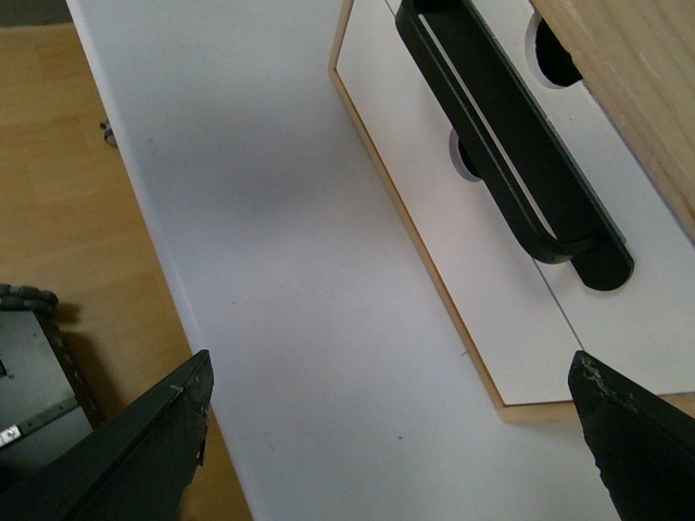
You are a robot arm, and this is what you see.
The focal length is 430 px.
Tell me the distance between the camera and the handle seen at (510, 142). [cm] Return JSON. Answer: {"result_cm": 21.9}
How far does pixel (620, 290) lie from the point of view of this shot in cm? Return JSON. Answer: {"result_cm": 20.5}
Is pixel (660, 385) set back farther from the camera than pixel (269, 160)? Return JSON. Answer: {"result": false}
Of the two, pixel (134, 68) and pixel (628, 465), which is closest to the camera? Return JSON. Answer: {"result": "pixel (628, 465)"}
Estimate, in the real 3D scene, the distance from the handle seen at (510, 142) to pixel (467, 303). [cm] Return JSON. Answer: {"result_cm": 14.7}
